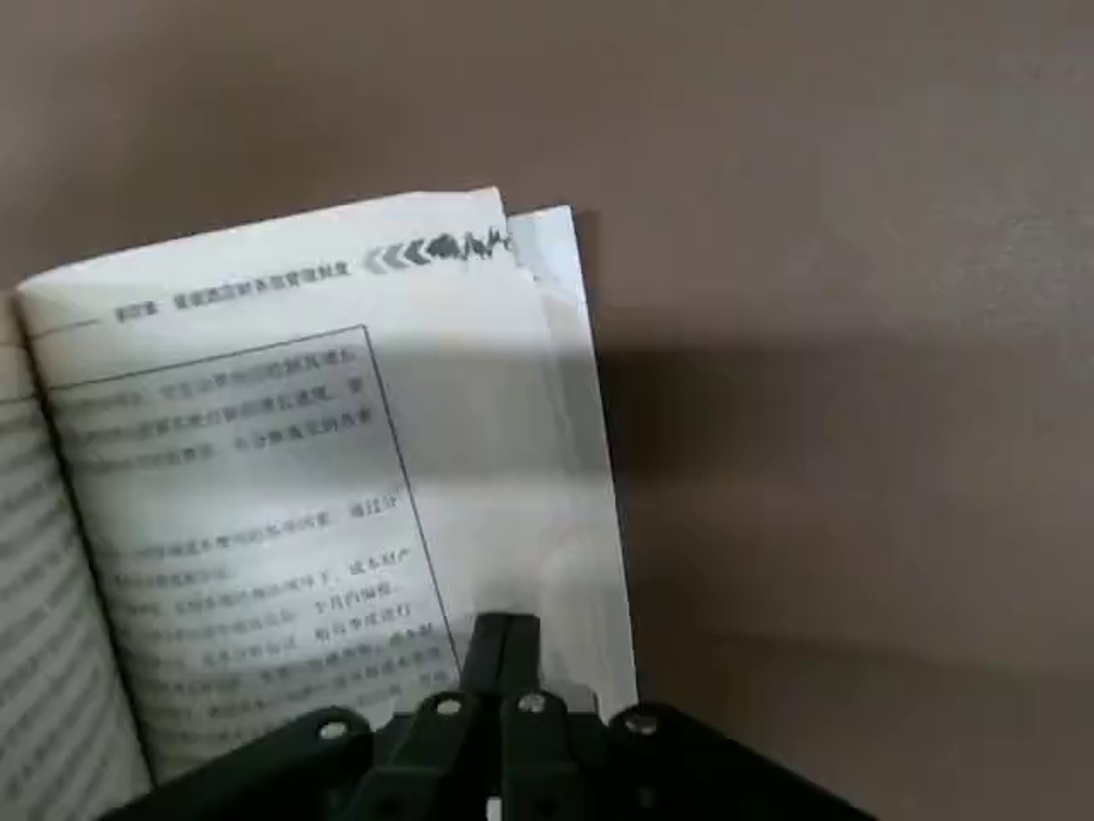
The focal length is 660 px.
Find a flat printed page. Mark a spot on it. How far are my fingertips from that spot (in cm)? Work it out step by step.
Where the fingertips would meet: at (512, 645), depth ≈ 15.6 cm
Flat printed page: at (310, 479), depth ≈ 15.0 cm
Forward = object depth - fingertip depth = 15.0 - 15.6 = -0.6 cm
Right of the fingertips ≈ -4.6 cm
Down from the fingertips ≈ -4.0 cm
Straight-line distance = √(forward² + right² + down²) = √((-0.6)² + (-4.6)² + (-4.0)²) = 6.1 cm
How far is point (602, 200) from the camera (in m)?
0.145
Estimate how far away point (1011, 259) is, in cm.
11.8
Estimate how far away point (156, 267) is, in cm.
14.6
